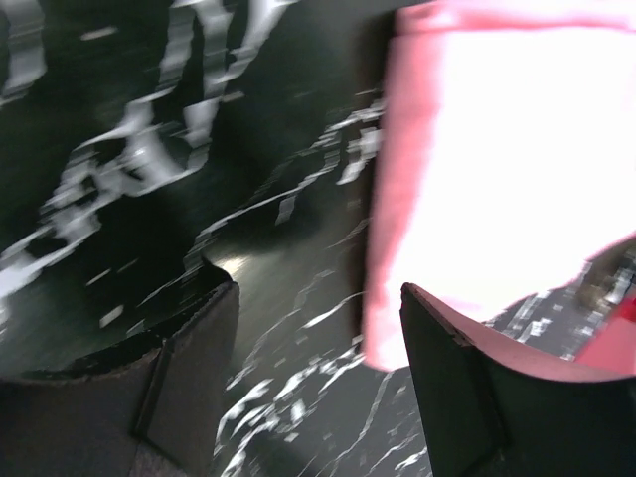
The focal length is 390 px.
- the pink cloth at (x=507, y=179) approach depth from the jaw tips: 6.6 cm.
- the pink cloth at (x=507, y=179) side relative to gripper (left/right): Right.
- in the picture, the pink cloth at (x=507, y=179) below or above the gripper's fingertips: Above.
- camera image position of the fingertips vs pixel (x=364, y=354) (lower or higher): Higher.
